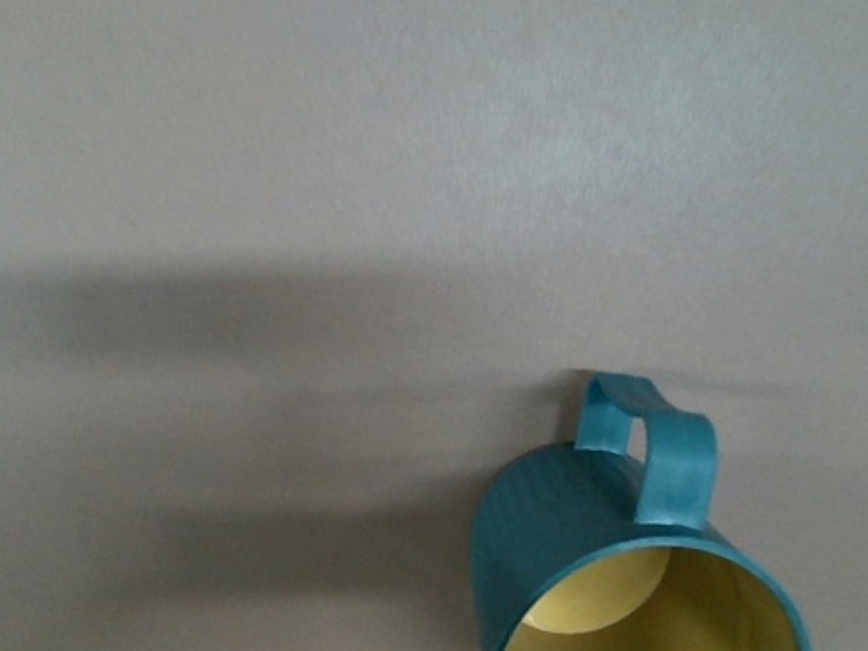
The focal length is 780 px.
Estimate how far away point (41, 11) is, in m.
0.23
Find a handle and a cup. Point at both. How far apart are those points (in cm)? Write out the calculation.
Handle: pixel (680, 463), depth: about 18.2 cm
Cup: pixel (566, 529), depth: about 20.0 cm
Difference in the image plane: about 3.0 cm
Depth difference = 20.0 - 18.2 = 1.8 cm
Straight-line distance = sqrt(difference in the image plane^2 + depth difference^2) = sqrt(3.0^2 + 1.8^2) = 3.5 cm
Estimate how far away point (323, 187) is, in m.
0.24
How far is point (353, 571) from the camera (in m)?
0.28
